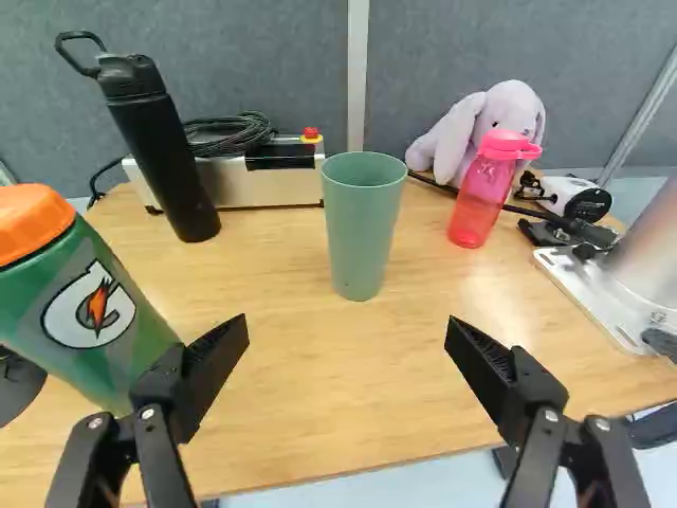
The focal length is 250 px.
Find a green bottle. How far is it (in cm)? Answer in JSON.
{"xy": [78, 308], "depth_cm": 14.8}
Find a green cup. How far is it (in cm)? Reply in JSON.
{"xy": [363, 229], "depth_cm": 25.8}
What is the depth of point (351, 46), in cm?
53.6
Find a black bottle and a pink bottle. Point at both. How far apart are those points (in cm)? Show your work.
Black bottle: at (160, 159), depth ~ 34.4 cm
Pink bottle: at (487, 195), depth ~ 36.7 cm
Offset in the image plane ~ 46.4 cm
Depth offset = 36.7 - 34.4 = 2.3 cm
Total distance = sqrt(offset in the image plane**2 + depth offset**2) = sqrt(46.4**2 + 2.3**2) = 46.5 cm
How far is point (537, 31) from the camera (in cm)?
55.5
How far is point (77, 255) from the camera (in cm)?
14.4
